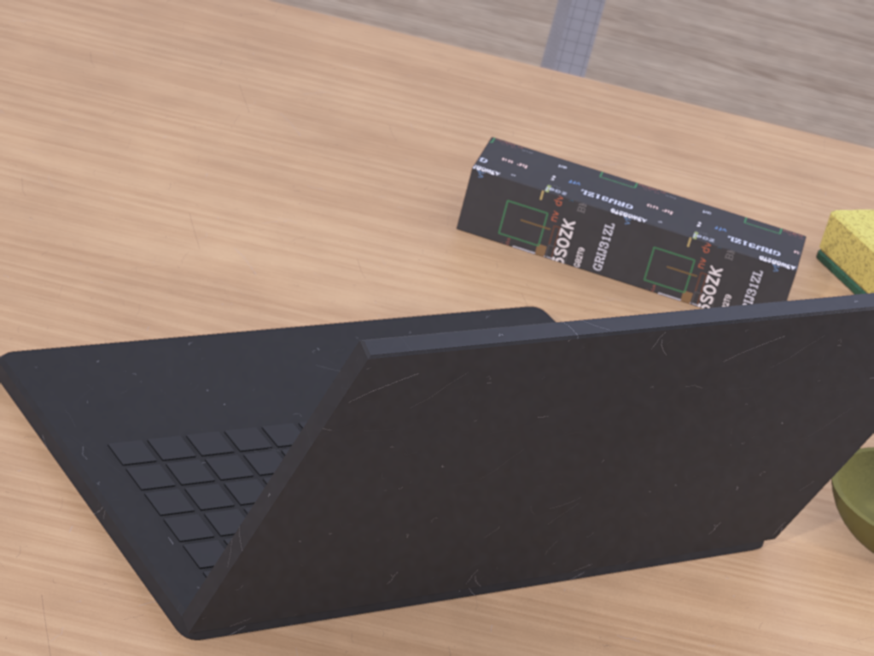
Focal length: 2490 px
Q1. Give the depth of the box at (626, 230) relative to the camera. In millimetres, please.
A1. It's 1340 millimetres away.

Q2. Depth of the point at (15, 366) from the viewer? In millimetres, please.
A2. 1114 millimetres or so.

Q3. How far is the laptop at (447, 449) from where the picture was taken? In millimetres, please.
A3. Close to 932 millimetres.

